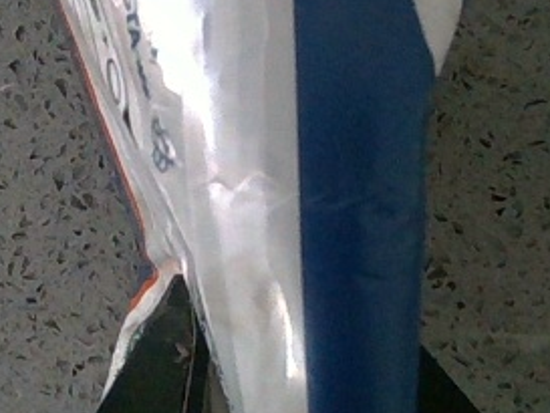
For this image, determine the depth of the spot at pixel (x=218, y=25).
A: 1.7 cm B: 6.4 cm C: 0.9 cm D: 3.3 cm
Answer: B
How far does the can at (x=281, y=33) lie from the point of view of this shot?
A: 6.3 cm B: 3.1 cm C: 8.9 cm D: 4.4 cm
Answer: A
Assess if the spot at pixel (x=170, y=5) is at a larger distance from the camera than the spot at pixel (x=506, y=121).
A: No B: Yes
Answer: A
I'd like the distance from the camera to the spot at pixel (x=206, y=35).
A: 9.8 cm B: 6.5 cm
Answer: B
Which one is more in the foreground, the spot at pixel (x=200, y=234) or the spot at pixel (x=13, y=61)?
A: the spot at pixel (x=200, y=234) B: the spot at pixel (x=13, y=61)
Answer: A
Please compute the straight-line distance between the can at (x=281, y=33) and the spot at pixel (x=218, y=25).
Answer: 0.5 cm.
i need the depth for the spot at pixel (x=204, y=29)
A: 1.1 cm B: 6.5 cm C: 1.9 cm D: 3.5 cm
Answer: B
Estimate, in the real 3D scene, the distance from the spot at pixel (x=170, y=5) to the spot at pixel (x=506, y=121).
A: 9.9 cm B: 19.3 cm C: 37.7 cm D: 73.7 cm
Answer: A
